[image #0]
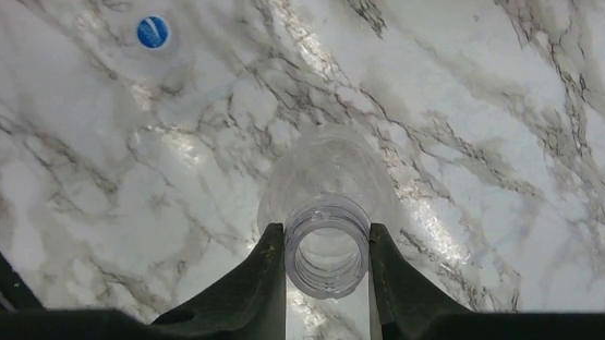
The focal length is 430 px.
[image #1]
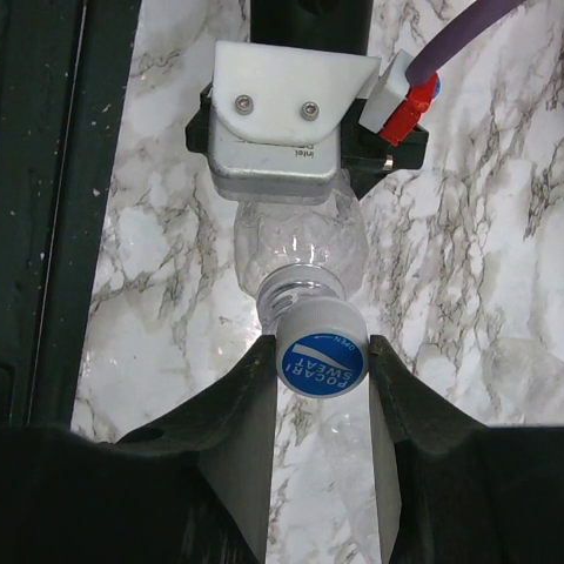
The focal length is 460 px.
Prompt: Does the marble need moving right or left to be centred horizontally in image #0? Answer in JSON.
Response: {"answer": "left"}

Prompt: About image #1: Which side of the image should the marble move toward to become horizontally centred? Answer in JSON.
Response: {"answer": "left"}

